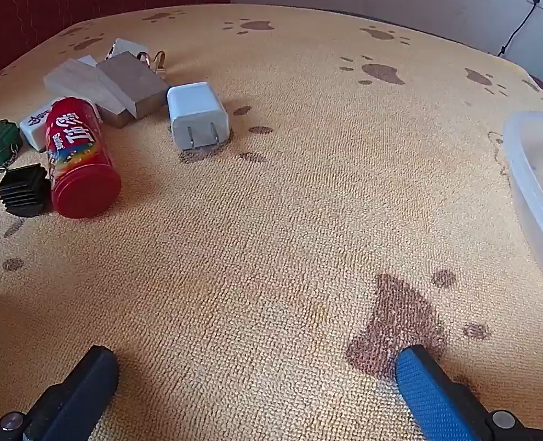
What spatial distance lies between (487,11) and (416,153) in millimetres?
1499

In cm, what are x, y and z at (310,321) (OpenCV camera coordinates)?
(1.4, 3.6, 11.7)

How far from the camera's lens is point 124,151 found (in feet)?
0.597

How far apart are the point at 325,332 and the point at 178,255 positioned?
66mm

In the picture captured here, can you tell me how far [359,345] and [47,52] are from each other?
51.5 cm

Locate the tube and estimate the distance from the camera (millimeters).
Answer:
(81,159), 135 millimeters

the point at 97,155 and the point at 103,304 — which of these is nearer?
the point at 103,304

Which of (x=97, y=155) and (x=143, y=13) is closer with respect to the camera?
(x=97, y=155)

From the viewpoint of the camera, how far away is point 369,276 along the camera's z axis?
0.131m

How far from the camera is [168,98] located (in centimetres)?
18.5

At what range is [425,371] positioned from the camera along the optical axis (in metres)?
0.085

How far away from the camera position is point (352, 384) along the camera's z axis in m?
0.102

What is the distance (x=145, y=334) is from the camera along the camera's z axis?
11.1cm

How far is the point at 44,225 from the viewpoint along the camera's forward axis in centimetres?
14.4

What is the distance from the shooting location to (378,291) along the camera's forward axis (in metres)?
0.126

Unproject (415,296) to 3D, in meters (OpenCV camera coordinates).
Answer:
(0.058, 0.030, 0.125)

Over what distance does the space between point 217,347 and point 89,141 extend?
117 millimetres

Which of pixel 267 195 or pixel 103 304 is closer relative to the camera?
pixel 103 304
